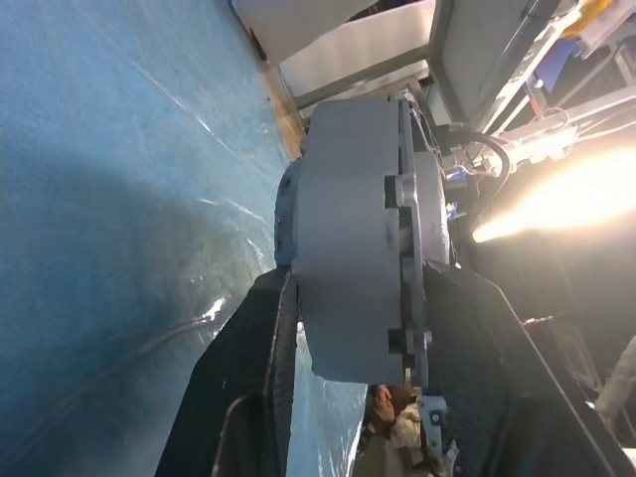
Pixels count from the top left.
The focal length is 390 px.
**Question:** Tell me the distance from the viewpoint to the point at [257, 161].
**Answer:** 40.0 centimetres.

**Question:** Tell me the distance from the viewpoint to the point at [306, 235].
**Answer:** 9.1 centimetres.

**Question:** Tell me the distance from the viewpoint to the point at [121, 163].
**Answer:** 15.7 centimetres.

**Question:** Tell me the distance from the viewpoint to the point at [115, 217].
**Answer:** 14.0 centimetres.

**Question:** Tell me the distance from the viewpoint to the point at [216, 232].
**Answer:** 22.5 centimetres.

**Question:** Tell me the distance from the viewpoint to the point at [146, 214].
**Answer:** 16.1 centimetres.

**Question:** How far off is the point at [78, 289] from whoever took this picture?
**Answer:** 11.0 centimetres.

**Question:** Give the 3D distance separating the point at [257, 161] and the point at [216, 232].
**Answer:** 19.1 centimetres.

